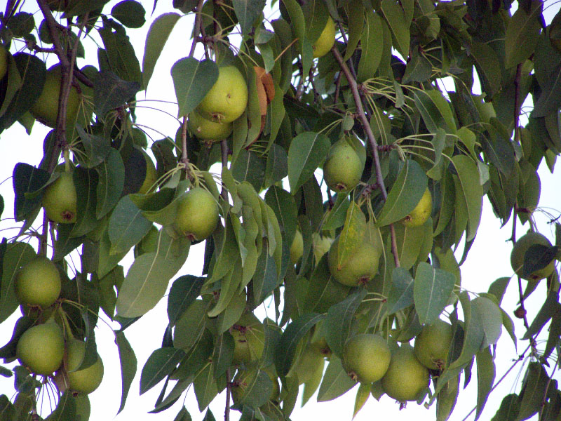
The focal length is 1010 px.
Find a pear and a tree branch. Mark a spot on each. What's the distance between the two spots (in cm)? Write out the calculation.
Pear: at (342, 167), depth ≈ 104.0 cm
Tree branch: at (371, 140), depth ≈ 105.6 cm
Difference in the image plane ≈ 4.2 cm
Depth difference = 105.6 − 104.0 = 1.6 cm
Total distance = √(difference in the image plane² + depth difference²) = √(4.2² + 1.6²) = 4.5 cm
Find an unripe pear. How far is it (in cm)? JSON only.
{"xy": [51, 100], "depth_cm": 112.4}
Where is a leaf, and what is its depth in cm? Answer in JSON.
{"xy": [470, 192], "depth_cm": 102.2}
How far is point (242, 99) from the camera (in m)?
0.971
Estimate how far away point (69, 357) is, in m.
1.099
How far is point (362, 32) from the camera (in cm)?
112.6
